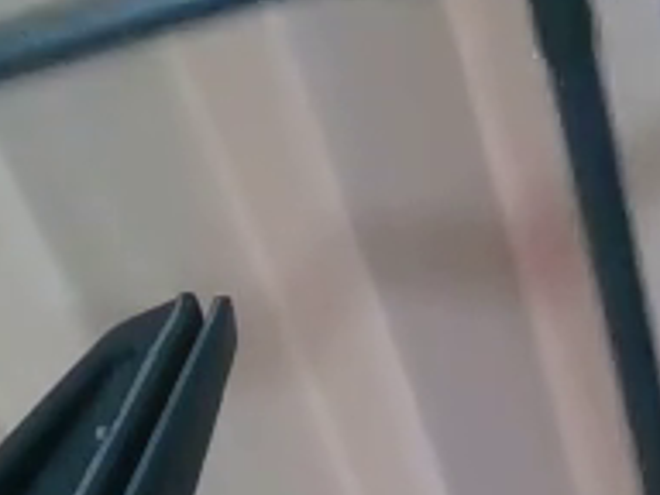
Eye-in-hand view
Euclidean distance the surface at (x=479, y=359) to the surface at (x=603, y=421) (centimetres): 10.0
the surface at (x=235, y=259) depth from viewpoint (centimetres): 62.3
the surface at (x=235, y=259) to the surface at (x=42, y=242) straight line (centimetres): 9.6
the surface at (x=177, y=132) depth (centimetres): 59.5
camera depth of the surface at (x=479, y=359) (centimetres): 65.5
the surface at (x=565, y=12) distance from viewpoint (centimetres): 29.8
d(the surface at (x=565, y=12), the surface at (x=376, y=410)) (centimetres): 39.2
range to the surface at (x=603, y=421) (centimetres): 68.9
